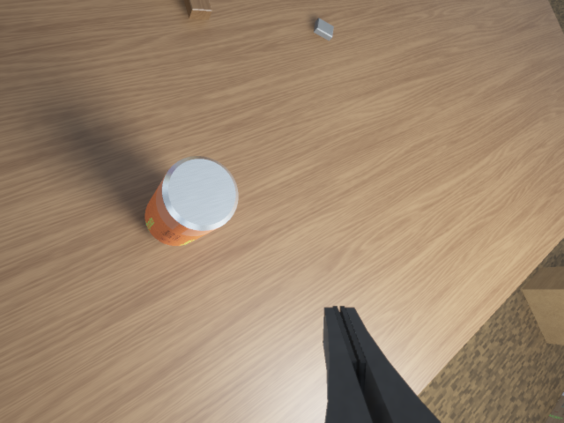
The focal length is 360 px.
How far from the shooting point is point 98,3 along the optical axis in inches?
16.54

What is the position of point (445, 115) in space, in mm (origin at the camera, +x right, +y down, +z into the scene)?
(307, -179, 677)

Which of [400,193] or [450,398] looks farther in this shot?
[450,398]

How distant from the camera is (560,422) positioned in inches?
80.05

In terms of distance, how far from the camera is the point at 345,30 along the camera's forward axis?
23.58 inches

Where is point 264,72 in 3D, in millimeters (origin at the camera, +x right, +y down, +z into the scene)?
(-24, -195, 508)

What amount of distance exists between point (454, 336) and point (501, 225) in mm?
253

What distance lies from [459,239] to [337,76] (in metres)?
0.347

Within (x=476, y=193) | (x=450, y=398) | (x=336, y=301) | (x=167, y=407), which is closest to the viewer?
(x=167, y=407)

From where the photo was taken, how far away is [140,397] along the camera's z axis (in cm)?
36.2

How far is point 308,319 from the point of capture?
46.4 centimetres

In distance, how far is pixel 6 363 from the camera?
0.320 meters

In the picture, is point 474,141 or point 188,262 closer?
point 188,262

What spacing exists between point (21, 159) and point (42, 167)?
0.019m

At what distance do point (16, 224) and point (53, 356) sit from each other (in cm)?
12.9

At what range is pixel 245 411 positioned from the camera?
15.97 inches

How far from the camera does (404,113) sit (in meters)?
0.627
